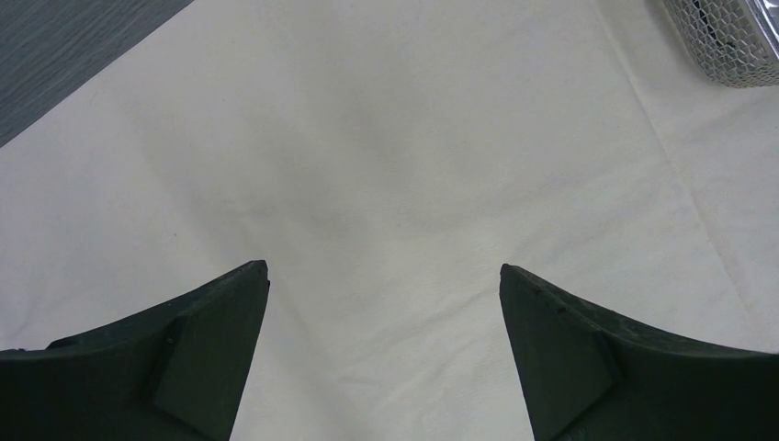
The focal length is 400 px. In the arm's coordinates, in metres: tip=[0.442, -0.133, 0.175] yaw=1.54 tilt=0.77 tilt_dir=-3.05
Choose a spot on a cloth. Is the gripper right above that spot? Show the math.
Cloth: pixel (390, 146)
Going straight down, the gripper lands at: (408, 225)
Gap right in the image: about -0.013 m
Gap up in the image: about 0.059 m
Image right, in the arm's axes = (cos(yaw), sin(yaw)) = (cos(1.54), sin(1.54)) = (0.031, 1.000)
Image up, in the arm's axes = (-sin(yaw), cos(yaw)) = (-1.000, 0.031)
Move = gap right * image right + gap up * image up = -0.013 * (0.031, 1.000) + 0.059 * (-1.000, 0.031) = (-0.059, -0.011) m
Goal = tip + move = (0.442, -0.133) + (-0.059, -0.011) = (0.383, -0.144) m
Length of the move = sqrt((-0.059)^2 + (-0.011)^2) = 0.060 m
Lined up (within 0.02 m)? 0.060 >= 0.02, so no
